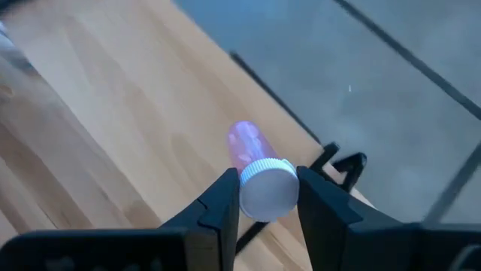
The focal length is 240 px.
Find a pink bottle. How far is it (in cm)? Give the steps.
Position in the image: (267, 177)
Opposite edges: (239, 174), (291, 164)
Span in pixels = √((291 − 239)² + (174 − 164)²) = 53 px
True span ≈ 2.2 cm
Depth = focal length × true span / span in pixels = 240 × 2.2 / 53 = 10.0 cm
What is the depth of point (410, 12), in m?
1.68
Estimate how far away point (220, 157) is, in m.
0.29
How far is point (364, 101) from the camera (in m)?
1.45
